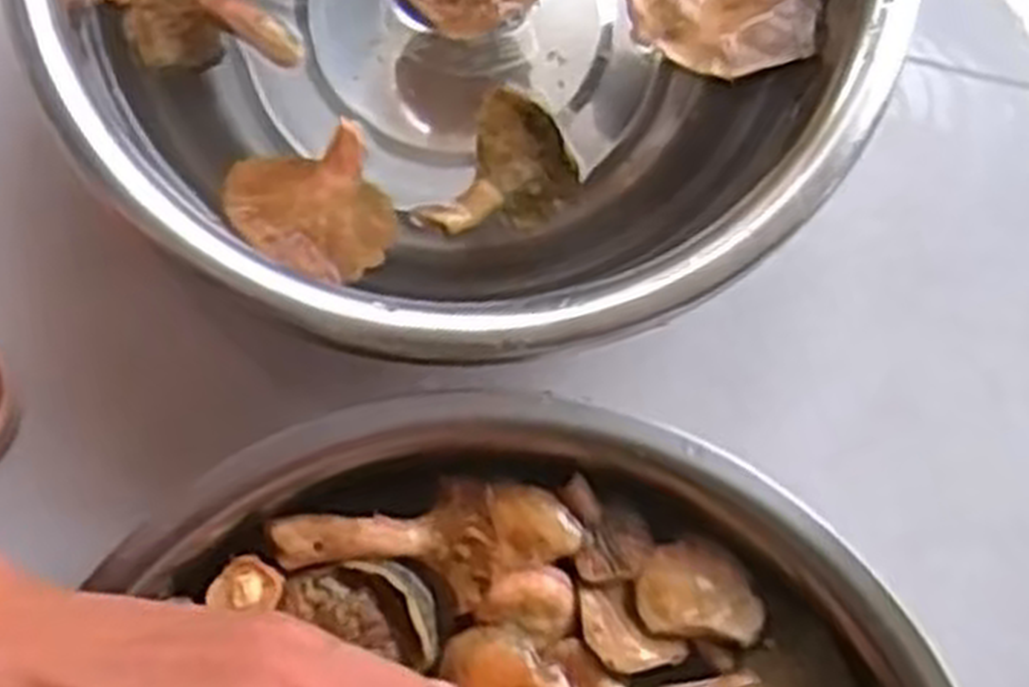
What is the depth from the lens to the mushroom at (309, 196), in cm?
46.5
